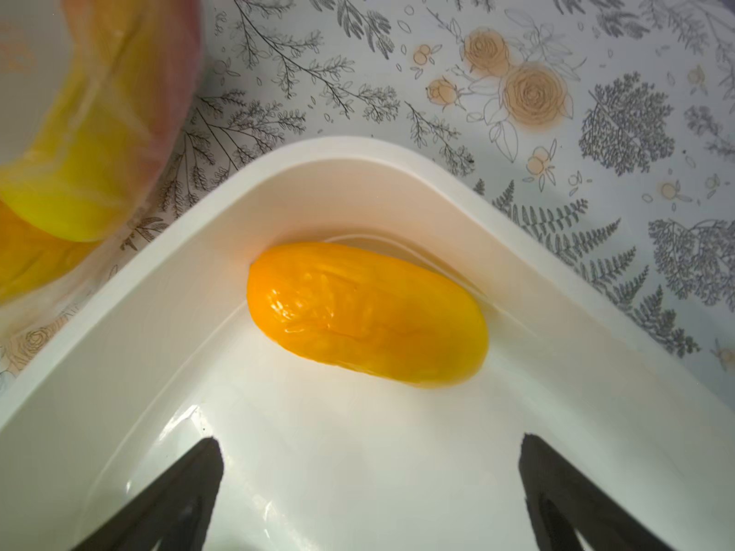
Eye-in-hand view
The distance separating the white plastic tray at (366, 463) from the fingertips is 9.5 cm.
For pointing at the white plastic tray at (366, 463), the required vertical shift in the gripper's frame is down.
